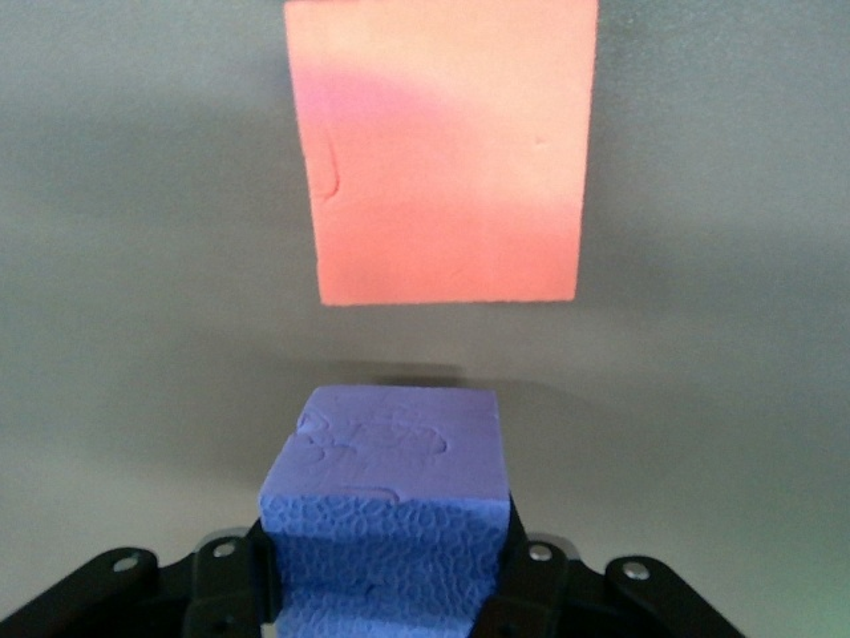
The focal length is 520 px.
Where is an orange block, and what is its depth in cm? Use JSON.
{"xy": [446, 152], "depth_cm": 10.4}
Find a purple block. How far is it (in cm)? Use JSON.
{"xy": [385, 520], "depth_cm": 11.8}
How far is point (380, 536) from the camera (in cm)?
11.9
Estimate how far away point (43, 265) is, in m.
0.181
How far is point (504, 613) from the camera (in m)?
0.087
